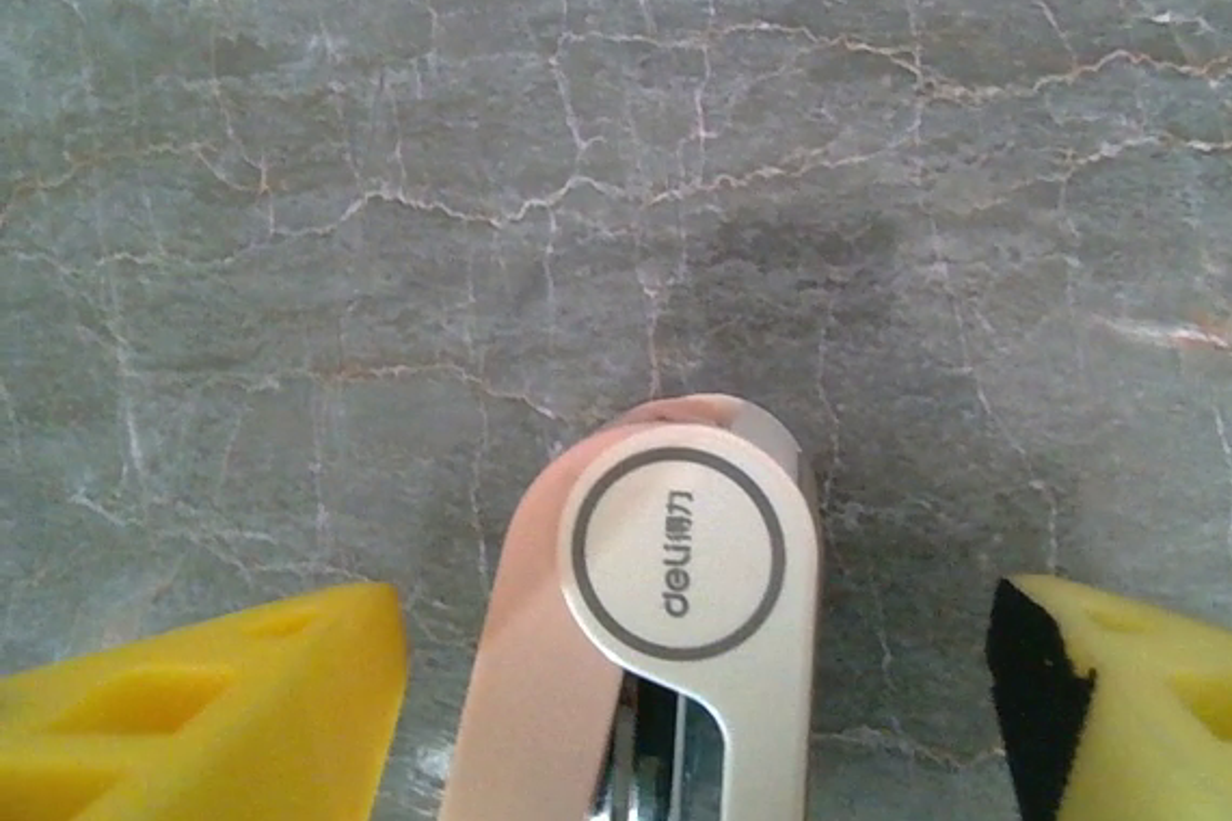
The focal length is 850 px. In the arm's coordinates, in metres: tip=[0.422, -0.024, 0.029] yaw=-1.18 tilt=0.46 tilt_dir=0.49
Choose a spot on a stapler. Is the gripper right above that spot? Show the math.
Stapler: pixel (640, 685)
Spot straight below the gripper: (692, 623)
Error right in the image ≈ -0.005 m
Error up in the image ≈ -0.004 m
Image right, in the arm's axes = (cos(yaw), sin(yaw)) = (cos(-1.18), sin(-1.18)) = (0.381, -0.925)
Image up, in the arm's axes = (-sin(yaw), cos(yaw)) = (0.925, 0.381)
Move = error right * image right + error up * image up = -0.005 * (0.381, -0.925) + (-0.004) * (0.925, 0.381) = (-0.006, 0.003) m
Target = tip + move = (0.422, -0.024) + (-0.006, 0.003) = (0.416, -0.021) m
Length of the move = sqrt((-0.006)^2 + 0.003^2) = 0.007 m
Lined up (within 0.02 m)? 0.007 < 0.02, so yes
